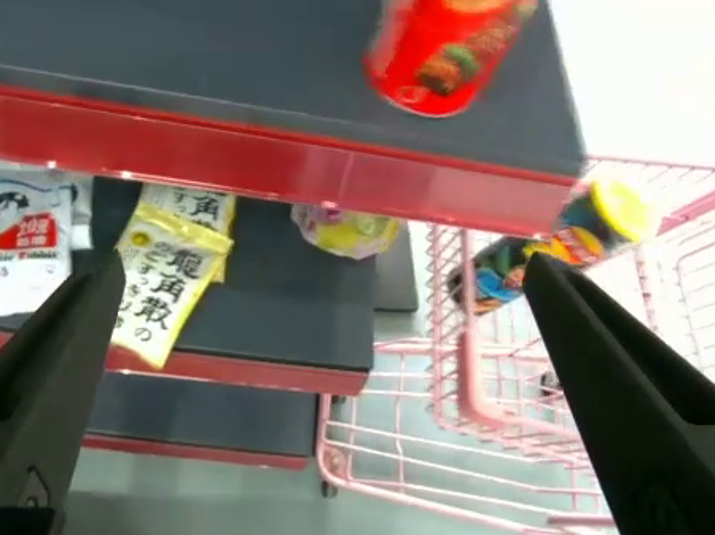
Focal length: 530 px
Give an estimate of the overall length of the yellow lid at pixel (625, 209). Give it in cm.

My estimate is 6.3 cm.

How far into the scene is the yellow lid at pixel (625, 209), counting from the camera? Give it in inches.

Roughly 17.0 in from the viewpoint.

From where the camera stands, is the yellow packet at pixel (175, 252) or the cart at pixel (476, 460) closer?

I'd say the yellow packet.

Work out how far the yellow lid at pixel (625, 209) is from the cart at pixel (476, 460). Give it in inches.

Looks like 33.9 in.

